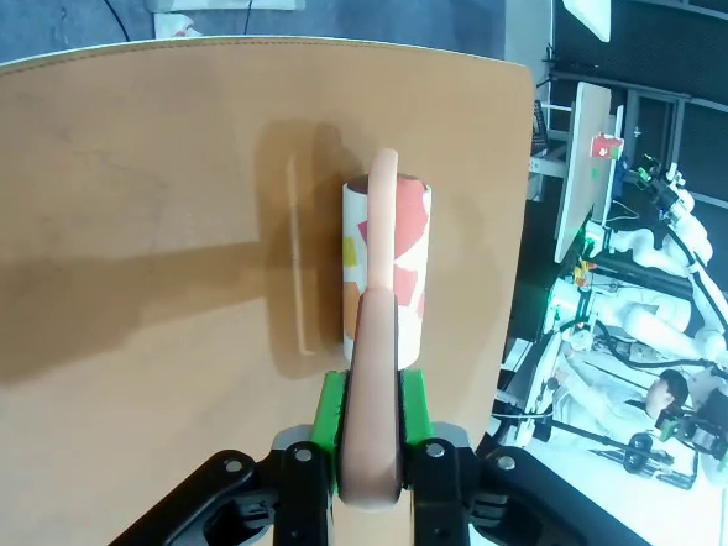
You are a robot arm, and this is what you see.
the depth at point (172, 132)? 5.7 in
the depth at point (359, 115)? 9.1 in
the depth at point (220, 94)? 6.1 in
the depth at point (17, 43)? 22.3 in
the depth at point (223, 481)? 3.7 in
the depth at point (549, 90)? 147.9 in
